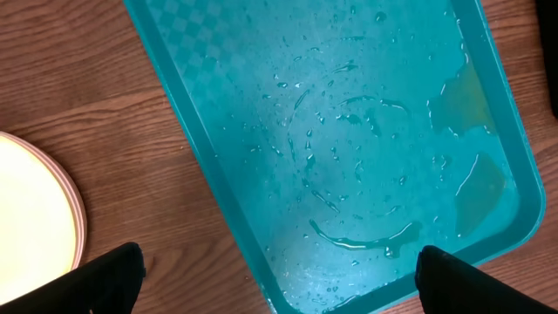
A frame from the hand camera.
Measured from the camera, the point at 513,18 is 0.283 m away.
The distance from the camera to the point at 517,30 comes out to 0.285 m.
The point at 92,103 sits 0.266 m from the camera.
